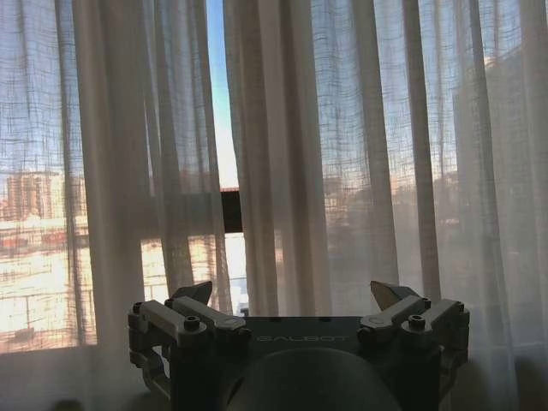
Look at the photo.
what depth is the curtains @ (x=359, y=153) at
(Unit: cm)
64 cm
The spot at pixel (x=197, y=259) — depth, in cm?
58 cm
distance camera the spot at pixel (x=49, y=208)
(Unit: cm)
56 cm
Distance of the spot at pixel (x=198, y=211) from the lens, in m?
0.58 m
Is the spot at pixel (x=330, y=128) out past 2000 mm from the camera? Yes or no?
No
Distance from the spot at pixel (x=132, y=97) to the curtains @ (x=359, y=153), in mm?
414 mm
